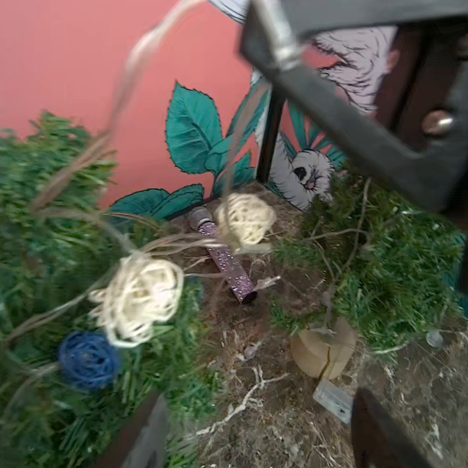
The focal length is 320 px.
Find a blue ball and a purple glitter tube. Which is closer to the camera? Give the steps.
Blue ball: pixel (88, 356), depth ≈ 15.3 cm
Purple glitter tube: pixel (238, 288), depth ≈ 57.9 cm
Comparison: 15.3 < 57.9
Closer: blue ball
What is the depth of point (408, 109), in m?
0.109
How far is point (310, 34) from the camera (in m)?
0.090
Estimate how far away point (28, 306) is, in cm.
16.5
